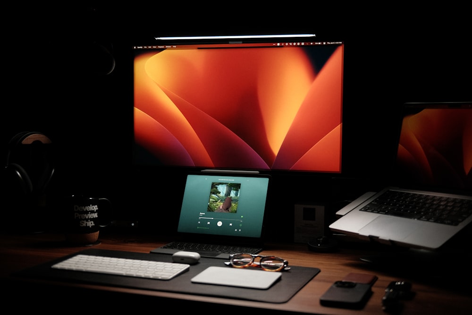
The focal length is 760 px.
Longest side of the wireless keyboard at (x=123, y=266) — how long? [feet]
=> 0.9 feet
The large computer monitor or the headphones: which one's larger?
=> The large computer monitor
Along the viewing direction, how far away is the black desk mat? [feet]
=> 5.0 feet
